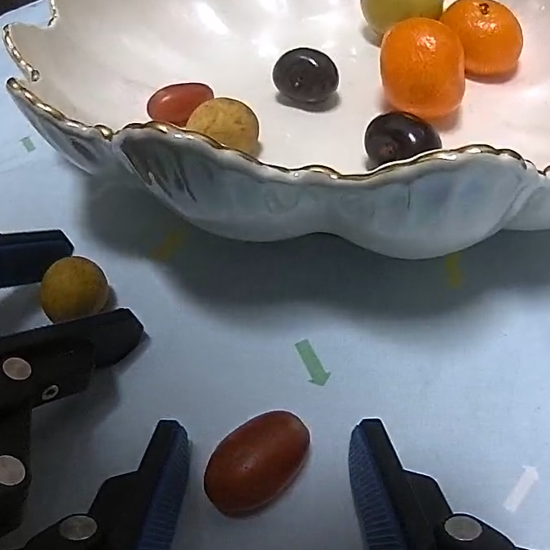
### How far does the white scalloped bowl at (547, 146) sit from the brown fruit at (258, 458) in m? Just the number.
0.178

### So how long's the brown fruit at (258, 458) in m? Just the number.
0.030

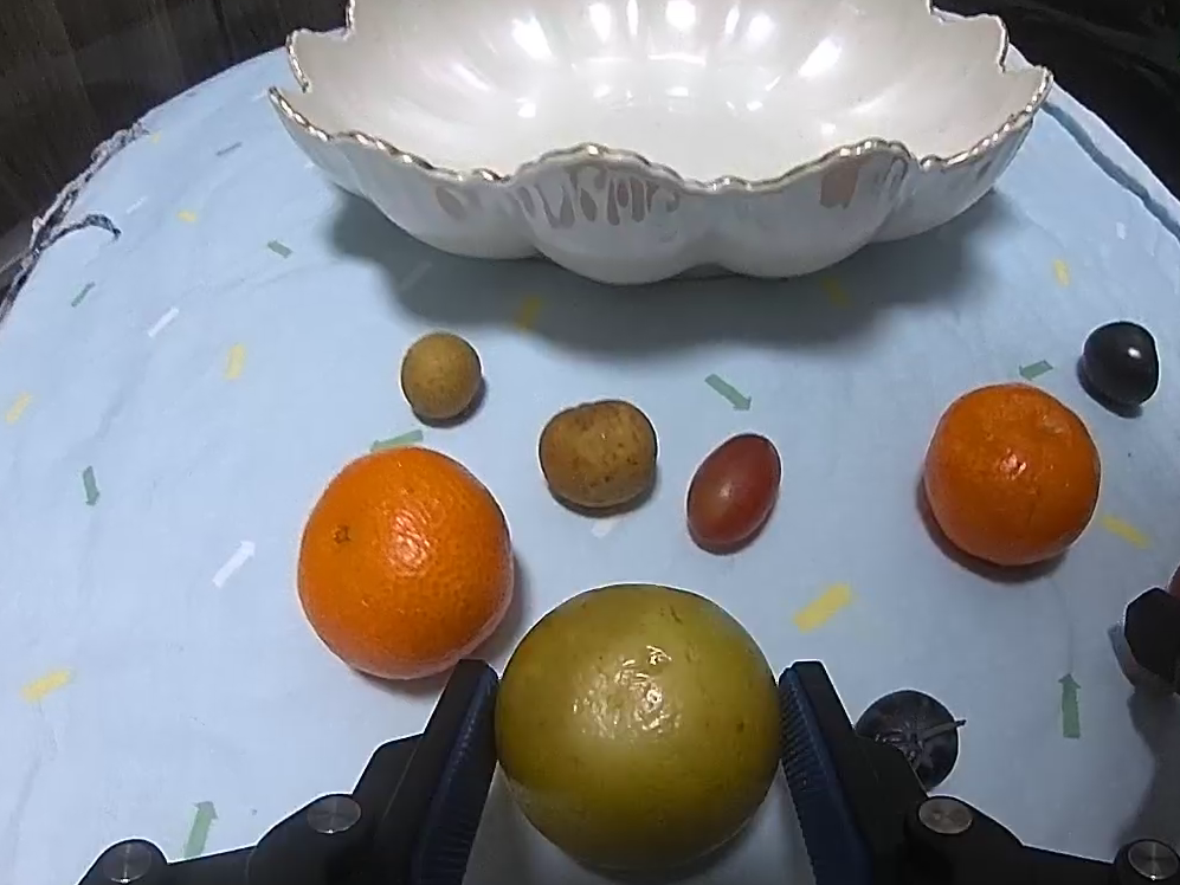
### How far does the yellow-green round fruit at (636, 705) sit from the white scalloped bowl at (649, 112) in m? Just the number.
0.276

